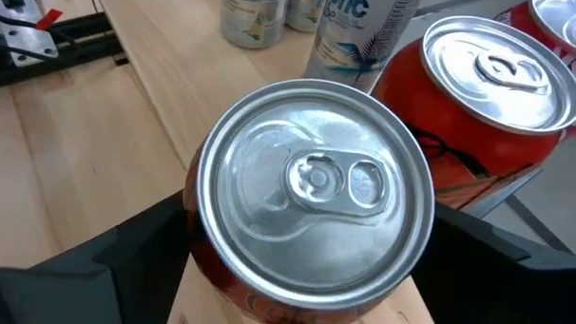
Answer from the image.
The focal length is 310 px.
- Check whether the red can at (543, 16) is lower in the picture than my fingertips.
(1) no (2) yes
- (1) no
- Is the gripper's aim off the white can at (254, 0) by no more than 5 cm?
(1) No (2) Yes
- (1) No
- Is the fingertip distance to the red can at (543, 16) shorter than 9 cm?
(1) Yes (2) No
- (2) No
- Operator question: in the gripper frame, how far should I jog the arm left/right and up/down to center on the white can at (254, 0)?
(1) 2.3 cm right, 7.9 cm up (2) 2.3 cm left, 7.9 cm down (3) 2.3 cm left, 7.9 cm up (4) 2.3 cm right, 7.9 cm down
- (3) 2.3 cm left, 7.9 cm up
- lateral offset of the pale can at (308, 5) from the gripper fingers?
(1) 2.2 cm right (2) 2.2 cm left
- (1) 2.2 cm right
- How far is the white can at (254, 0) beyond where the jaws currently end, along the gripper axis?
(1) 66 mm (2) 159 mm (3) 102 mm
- (2) 159 mm
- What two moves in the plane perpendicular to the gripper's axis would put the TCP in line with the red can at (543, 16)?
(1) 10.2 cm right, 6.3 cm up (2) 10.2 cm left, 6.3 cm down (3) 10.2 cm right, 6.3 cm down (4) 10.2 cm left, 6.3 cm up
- (1) 10.2 cm right, 6.3 cm up
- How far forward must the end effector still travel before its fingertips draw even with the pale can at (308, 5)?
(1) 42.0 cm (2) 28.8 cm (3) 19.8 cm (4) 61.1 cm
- (3) 19.8 cm
